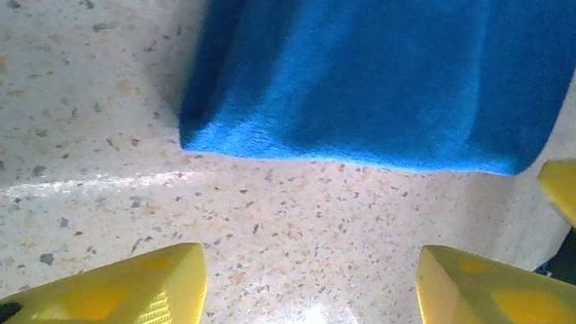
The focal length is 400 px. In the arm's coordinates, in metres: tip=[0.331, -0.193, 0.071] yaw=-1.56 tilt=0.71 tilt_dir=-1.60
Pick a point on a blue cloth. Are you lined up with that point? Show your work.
Blue cloth: at (400, 14)
Going straight down, the gripper lands at: (200, 161)
Gap right in the image ≈ 0.063 m
Gap up in the image ≈ 0.042 m
Image right, in the arm's axes = (cos(yaw), sin(yaw)) = (cos(-1.56), sin(-1.56)) = (0.011, -1.000)
Image up, in the arm's axes = (-sin(yaw), cos(yaw)) = (1.000, 0.011)
Move = gap right * image right + gap up * image up = 0.063 * (0.011, -1.000) + 0.042 * (1.000, 0.011) = (0.043, -0.063) m
Goal = tip + move = (0.331, -0.193) + (0.043, -0.063) = (0.374, -0.256) m
Distance to move = sqrt(0.043^2 + (-0.063)^2) = 0.076 m
Lined up (within 0.02 m)? 0.076 >= 0.02, so no
